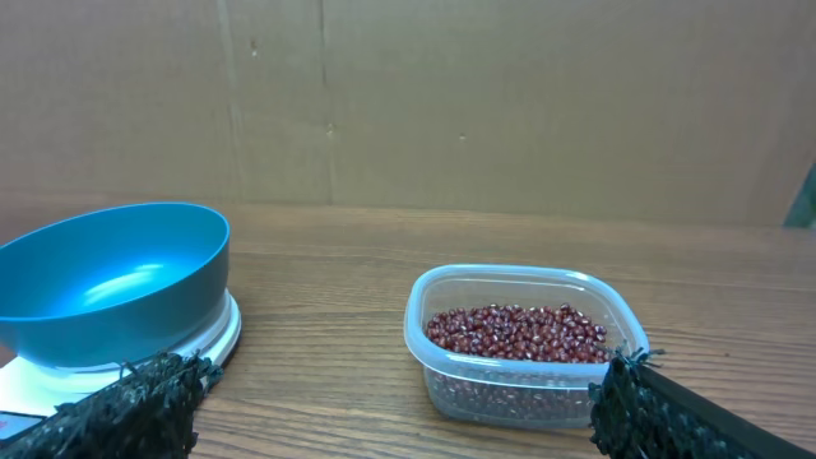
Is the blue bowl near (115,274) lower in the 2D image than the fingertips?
No.

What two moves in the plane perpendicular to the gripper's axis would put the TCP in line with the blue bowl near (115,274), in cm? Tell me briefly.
The gripper should go 26.5 cm left and 12.3 cm down.

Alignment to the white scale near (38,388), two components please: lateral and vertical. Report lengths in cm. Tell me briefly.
Slide 26.2 cm left and 15.5 cm down.

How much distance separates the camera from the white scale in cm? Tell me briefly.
I'd estimate 29.3 cm.

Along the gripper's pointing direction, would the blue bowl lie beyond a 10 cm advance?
yes

